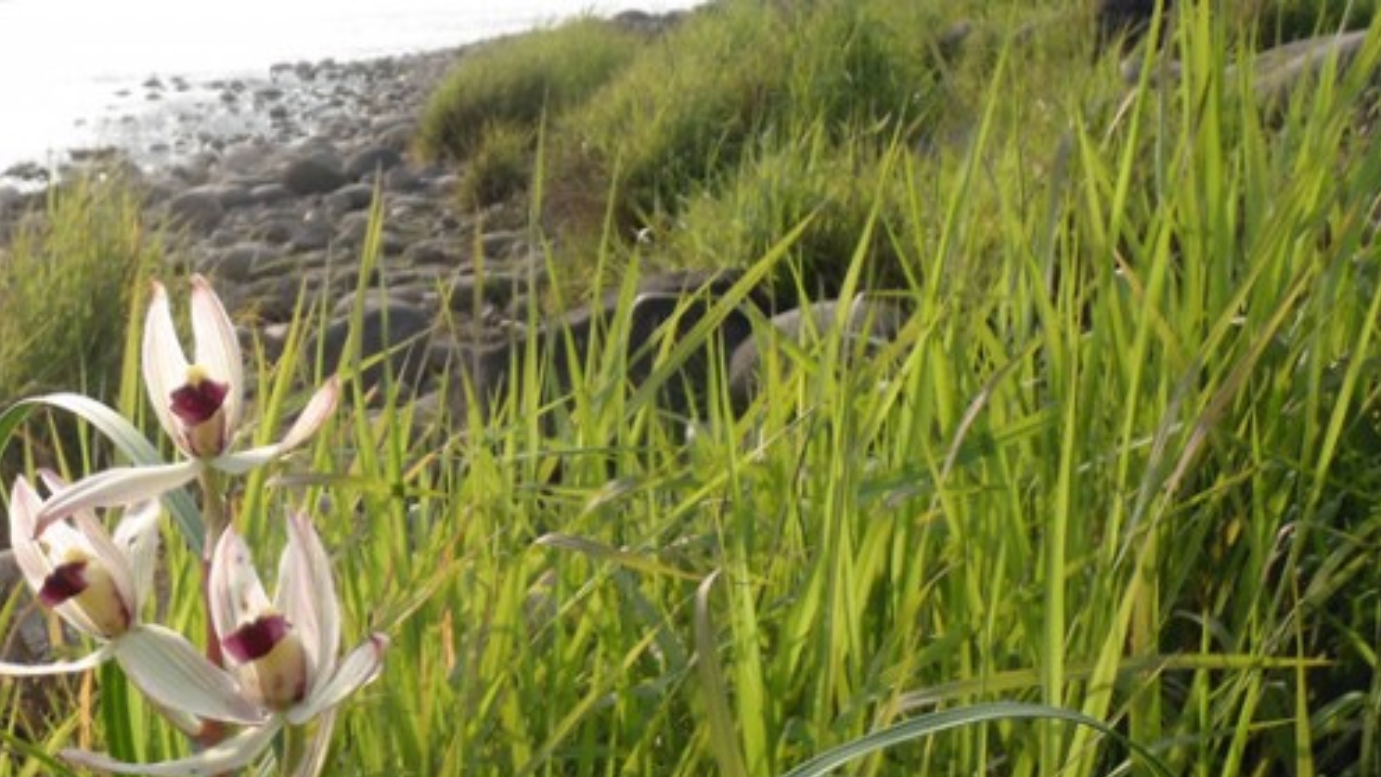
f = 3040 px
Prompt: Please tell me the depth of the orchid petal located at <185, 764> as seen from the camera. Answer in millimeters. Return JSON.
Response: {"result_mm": 524}

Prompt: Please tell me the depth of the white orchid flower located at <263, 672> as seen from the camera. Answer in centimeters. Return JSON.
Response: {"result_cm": 53.4}

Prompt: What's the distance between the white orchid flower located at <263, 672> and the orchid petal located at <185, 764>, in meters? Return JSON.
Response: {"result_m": 0.023}

